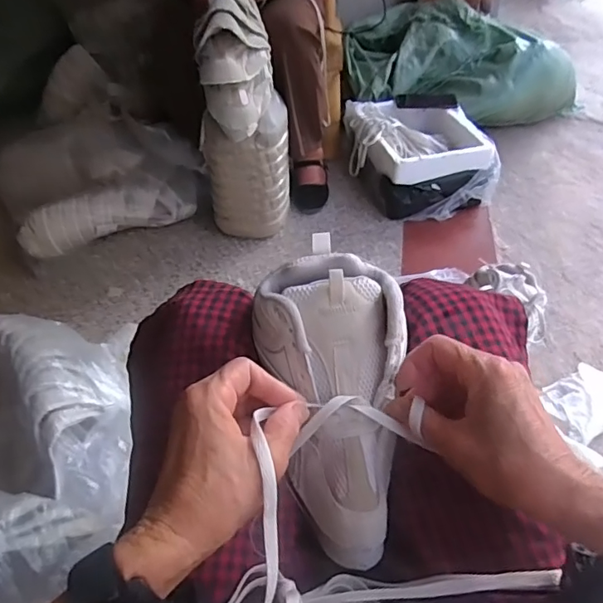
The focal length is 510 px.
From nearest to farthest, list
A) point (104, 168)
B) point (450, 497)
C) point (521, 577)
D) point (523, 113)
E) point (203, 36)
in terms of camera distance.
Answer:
point (521, 577)
point (450, 497)
point (203, 36)
point (104, 168)
point (523, 113)

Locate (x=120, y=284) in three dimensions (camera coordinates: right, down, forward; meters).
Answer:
(-0.414, -0.038, 1.142)

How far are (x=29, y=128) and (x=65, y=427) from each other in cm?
123.5

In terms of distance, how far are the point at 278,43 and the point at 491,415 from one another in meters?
0.960

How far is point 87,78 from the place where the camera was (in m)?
1.606

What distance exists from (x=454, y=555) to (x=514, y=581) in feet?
0.124

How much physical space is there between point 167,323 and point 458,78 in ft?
4.397

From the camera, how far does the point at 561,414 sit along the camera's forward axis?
2.962 ft

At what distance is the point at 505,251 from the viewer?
117.6 cm

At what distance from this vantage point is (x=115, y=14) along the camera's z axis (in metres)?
1.537

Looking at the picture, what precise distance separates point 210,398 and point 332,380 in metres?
0.102

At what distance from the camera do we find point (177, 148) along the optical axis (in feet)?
4.132

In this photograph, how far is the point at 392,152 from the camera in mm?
1196

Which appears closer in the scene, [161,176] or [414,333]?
[414,333]

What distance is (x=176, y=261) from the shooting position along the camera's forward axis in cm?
119.3

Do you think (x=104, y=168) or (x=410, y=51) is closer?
(x=104, y=168)

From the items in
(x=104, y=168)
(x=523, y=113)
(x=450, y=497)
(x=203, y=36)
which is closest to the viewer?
(x=450, y=497)

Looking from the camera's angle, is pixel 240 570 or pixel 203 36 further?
pixel 203 36

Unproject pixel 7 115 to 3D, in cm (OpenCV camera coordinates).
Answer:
(-92.6, -58.6, 155.6)

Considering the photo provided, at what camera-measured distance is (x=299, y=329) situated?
368 mm

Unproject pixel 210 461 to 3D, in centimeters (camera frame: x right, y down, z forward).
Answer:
(-5.2, 9.1, 28.7)

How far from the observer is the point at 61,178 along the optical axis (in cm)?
128.2

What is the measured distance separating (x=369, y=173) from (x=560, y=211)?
51.2 cm
